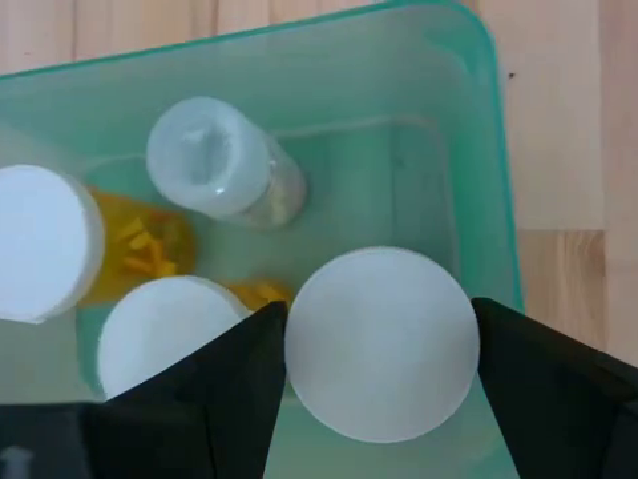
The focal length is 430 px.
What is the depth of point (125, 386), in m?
0.112
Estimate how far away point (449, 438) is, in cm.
16.4
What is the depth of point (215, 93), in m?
0.148
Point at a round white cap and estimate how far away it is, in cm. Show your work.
Pixel: (382, 325)
Edges: (382, 248), (382, 442)
Span in the image = 442 - 248 = 194 px
True span ≈ 4.4 cm
Depth = focal length * true span / span in the image = 430 * 4.4 / 194 = 9.8 cm
